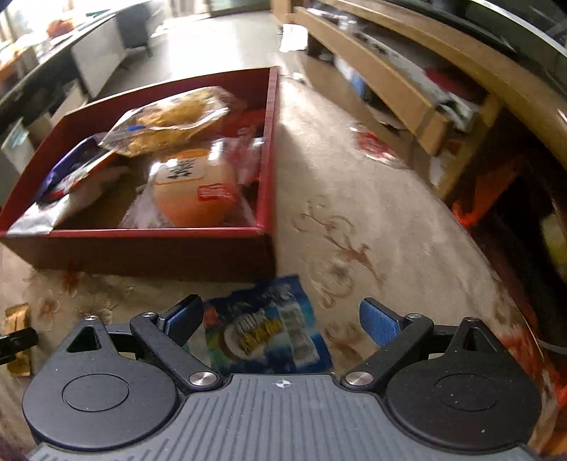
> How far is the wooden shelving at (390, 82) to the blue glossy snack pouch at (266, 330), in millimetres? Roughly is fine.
338 mm
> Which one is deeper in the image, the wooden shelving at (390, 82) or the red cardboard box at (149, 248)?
the wooden shelving
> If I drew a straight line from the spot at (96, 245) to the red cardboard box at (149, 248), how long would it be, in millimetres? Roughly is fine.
39 mm
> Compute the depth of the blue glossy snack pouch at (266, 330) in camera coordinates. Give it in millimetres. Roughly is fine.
150 mm
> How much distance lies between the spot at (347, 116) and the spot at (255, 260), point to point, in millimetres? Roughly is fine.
208 mm
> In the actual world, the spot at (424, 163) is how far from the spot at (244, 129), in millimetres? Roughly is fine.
373 mm
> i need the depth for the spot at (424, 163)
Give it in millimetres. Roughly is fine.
437 mm
